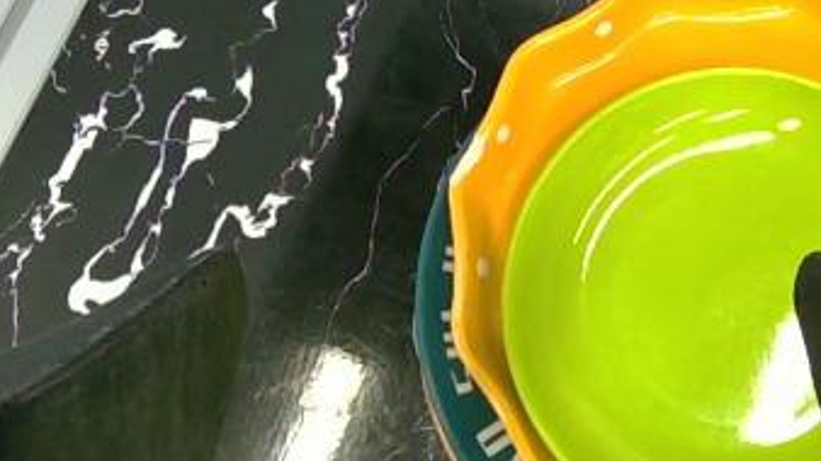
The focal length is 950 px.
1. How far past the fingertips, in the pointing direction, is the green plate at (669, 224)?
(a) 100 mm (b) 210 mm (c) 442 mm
(a)
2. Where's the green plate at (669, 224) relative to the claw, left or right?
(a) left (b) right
(b)
